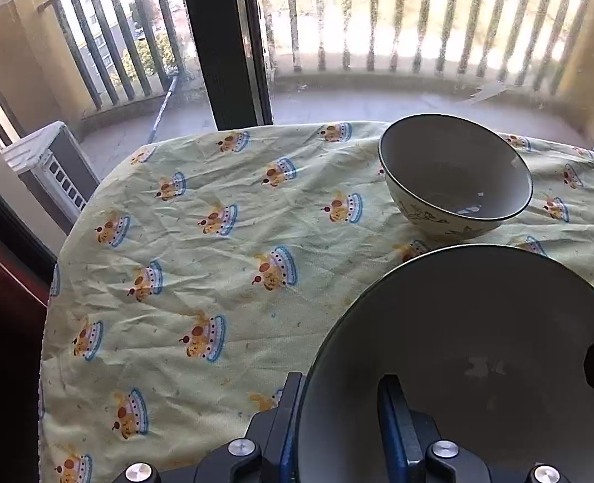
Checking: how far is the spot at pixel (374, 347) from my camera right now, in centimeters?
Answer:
~10.2 cm
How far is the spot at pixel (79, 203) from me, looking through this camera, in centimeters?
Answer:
~127.3 cm
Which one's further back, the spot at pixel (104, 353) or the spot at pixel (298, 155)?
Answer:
The spot at pixel (298, 155)
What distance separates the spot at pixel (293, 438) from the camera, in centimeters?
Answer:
~7.9 cm
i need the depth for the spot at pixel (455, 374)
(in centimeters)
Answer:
~11.0 cm
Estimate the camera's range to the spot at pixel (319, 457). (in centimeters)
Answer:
~7.9 cm
